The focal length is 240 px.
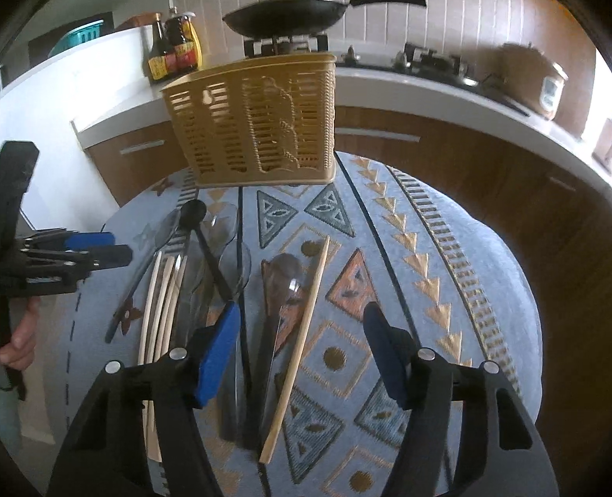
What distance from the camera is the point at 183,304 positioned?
190 millimetres

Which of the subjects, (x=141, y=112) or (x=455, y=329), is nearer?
(x=455, y=329)

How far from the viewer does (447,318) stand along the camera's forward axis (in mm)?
169

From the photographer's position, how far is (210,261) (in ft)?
0.712

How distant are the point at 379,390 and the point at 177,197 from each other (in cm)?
31.4

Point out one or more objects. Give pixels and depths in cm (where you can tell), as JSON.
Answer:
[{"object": "tan slotted utensil basket", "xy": [258, 121], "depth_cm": 21.3}, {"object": "blue patterned cloth", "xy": [420, 288], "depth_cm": 18.8}, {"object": "black wok", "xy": [285, 16]}, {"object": "rice cooker", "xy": [544, 89]}, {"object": "white counter", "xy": [439, 101], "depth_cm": 26.6}, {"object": "single chopstick", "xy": [300, 338], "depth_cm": 16.8}]

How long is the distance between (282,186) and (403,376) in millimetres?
245

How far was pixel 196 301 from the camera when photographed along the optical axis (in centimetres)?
19.2

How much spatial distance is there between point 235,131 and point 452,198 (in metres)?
0.426

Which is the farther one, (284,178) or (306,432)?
(284,178)

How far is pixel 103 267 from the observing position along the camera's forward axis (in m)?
0.140

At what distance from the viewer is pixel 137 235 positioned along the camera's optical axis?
0.809 ft

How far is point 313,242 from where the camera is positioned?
223 mm

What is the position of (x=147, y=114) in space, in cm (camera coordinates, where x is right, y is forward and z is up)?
(-29.6, 32.0, 25.2)

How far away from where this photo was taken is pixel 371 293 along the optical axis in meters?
0.189

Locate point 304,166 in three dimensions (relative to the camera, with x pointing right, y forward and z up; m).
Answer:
(-0.001, 0.260, 0.093)

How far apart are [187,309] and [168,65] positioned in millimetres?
775

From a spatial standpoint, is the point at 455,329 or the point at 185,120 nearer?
the point at 455,329
